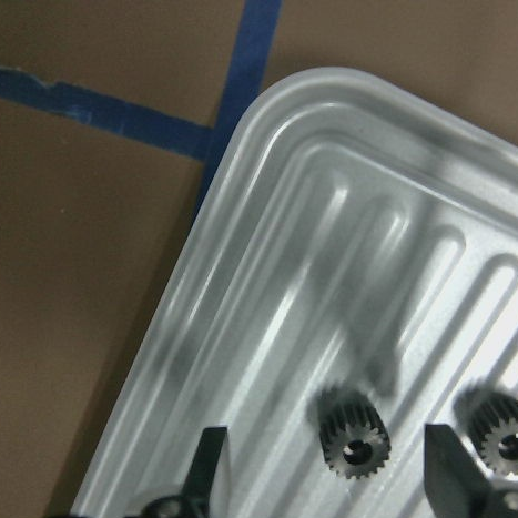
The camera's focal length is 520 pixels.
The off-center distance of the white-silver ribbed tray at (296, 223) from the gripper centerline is 0.9 cm left.
